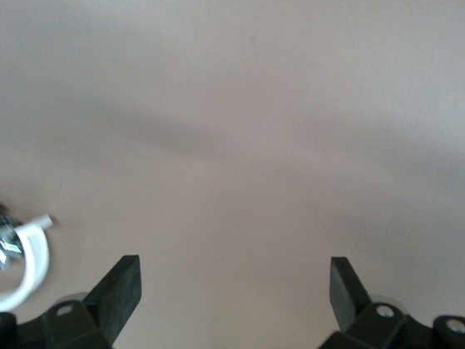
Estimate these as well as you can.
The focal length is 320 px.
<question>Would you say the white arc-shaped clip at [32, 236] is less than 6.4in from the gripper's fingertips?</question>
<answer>No.</answer>
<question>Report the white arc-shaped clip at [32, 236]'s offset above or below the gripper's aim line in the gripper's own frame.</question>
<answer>1.9in down.</answer>
